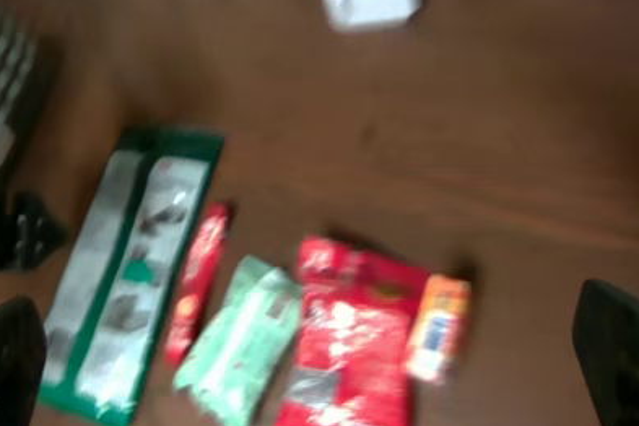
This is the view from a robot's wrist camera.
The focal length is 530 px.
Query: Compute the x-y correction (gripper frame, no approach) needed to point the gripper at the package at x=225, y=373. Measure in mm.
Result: You'd move 64 mm left and 297 mm down.
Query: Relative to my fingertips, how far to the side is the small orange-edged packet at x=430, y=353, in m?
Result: Best guess: 0.094 m right.
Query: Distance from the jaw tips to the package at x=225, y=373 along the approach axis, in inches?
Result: About 10.1 in along the axis.
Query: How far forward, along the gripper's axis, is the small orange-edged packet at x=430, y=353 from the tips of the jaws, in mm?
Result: It's 210 mm.
